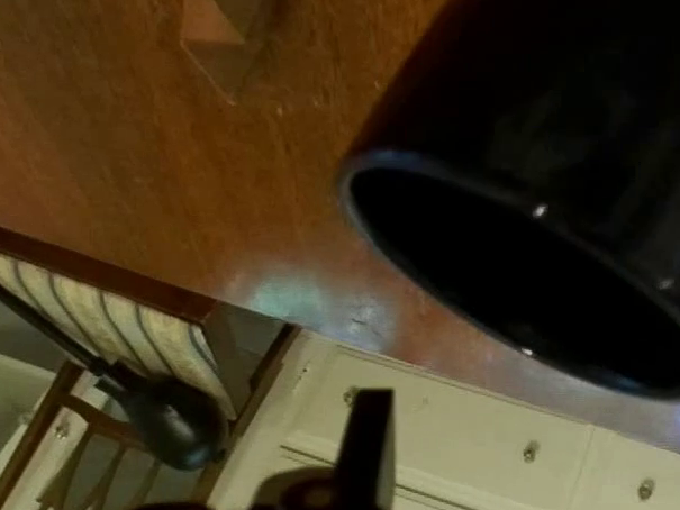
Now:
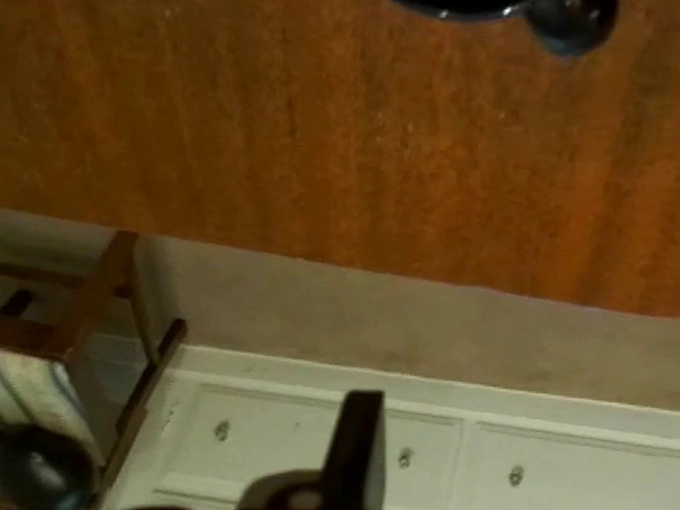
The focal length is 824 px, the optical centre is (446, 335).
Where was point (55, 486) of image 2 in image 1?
[186, 439]
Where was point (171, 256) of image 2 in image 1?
hidden
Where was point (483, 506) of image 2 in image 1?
out of view
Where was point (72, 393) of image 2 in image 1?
[208, 354]
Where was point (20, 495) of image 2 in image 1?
[154, 444]
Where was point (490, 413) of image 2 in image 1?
hidden
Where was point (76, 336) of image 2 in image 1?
[214, 304]
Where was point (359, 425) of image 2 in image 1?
on the gripper
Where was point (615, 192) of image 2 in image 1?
out of view
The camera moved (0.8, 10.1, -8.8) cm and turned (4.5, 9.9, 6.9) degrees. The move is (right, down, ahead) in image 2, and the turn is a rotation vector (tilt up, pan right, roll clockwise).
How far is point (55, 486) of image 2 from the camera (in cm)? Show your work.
In image 1: (186, 439)
Lens distortion: small
With the camera's turn undone = (186, 439) rotated by (-4.5, -9.9, -6.9) degrees = (34, 558)
Disparity in y = 558 - 486 = 72 px
Pixels from centre = 558 - 335 = 223 px
Depth = (focal length × move down - pixels from centre × move ahead) / disparity = (824 × 10.1 - 223 × (-8.8)) / 72 = (8322.4 - (-1962.4)) / 72 = 10284.8 / 72 = 142.8 cm
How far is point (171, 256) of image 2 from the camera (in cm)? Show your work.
In image 1: hidden, so can't triangulate
Estimated depth ≈ 165.8 cm
